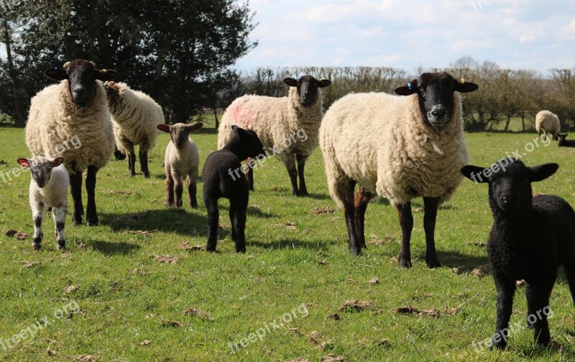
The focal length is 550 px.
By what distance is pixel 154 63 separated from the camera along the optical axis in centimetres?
3281

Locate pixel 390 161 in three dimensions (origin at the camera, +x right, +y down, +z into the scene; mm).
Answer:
(1308, -251, 6949)

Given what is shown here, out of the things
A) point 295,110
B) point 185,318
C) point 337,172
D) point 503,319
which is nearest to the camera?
point 503,319

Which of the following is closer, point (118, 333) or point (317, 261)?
point (118, 333)

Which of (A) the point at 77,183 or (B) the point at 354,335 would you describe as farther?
(A) the point at 77,183

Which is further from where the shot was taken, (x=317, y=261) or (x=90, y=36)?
(x=90, y=36)

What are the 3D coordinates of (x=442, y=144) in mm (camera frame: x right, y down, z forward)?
(1917, -458, 6781)

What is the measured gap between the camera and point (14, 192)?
11000 millimetres

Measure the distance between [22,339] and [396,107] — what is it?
5227mm

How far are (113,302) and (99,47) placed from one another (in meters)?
29.3

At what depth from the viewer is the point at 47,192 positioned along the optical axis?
7160 mm

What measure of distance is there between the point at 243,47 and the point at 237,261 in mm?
28233

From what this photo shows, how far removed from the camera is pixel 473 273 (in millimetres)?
6586

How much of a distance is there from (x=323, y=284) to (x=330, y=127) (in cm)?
297

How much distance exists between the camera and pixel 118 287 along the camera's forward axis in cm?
598

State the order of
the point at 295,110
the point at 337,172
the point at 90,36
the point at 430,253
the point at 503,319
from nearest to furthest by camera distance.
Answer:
1. the point at 503,319
2. the point at 430,253
3. the point at 337,172
4. the point at 295,110
5. the point at 90,36

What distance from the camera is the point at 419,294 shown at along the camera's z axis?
5.88 m

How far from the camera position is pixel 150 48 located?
32219 mm

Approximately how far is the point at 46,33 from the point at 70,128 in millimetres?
25026

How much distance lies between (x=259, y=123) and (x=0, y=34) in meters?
26.6

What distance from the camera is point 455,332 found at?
4898 mm

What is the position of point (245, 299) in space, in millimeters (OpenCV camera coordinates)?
(-440, 1238, 5738)

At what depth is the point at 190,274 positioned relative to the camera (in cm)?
645
